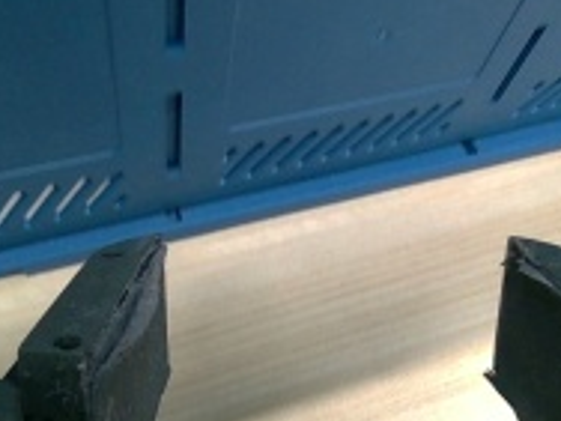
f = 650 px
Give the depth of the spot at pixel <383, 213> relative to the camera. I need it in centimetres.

17 centimetres.

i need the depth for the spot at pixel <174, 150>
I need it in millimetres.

134 millimetres.

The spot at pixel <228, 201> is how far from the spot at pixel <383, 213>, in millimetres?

41 millimetres.

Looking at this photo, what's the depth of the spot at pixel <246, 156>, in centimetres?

15 centimetres.

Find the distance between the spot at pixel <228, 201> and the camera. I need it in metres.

0.16 metres.

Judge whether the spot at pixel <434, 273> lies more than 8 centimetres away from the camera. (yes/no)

Yes.

